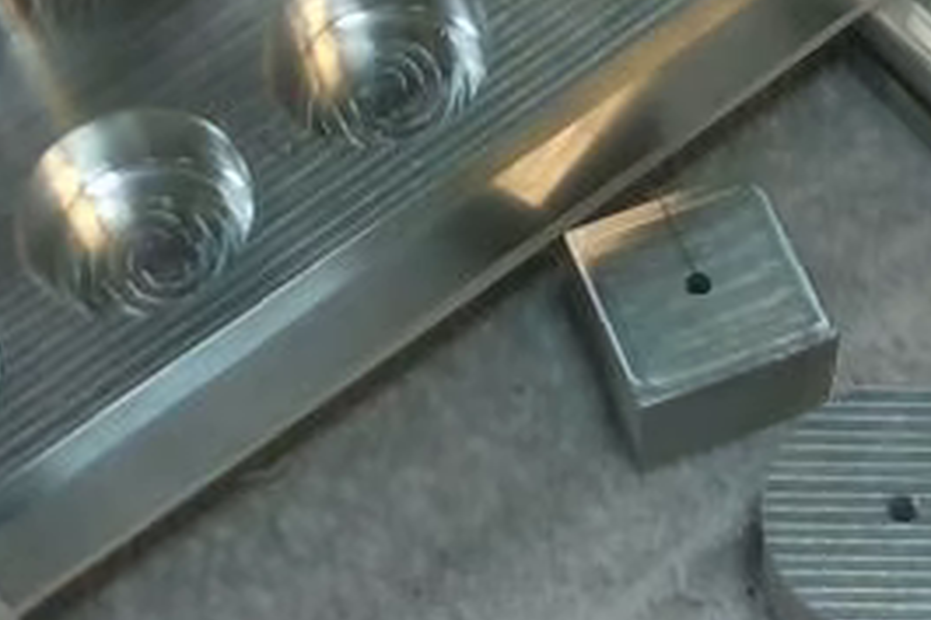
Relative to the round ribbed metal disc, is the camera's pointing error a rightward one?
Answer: no
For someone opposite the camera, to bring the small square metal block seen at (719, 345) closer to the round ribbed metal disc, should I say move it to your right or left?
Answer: left
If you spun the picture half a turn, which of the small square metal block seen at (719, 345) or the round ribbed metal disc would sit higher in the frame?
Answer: the round ribbed metal disc
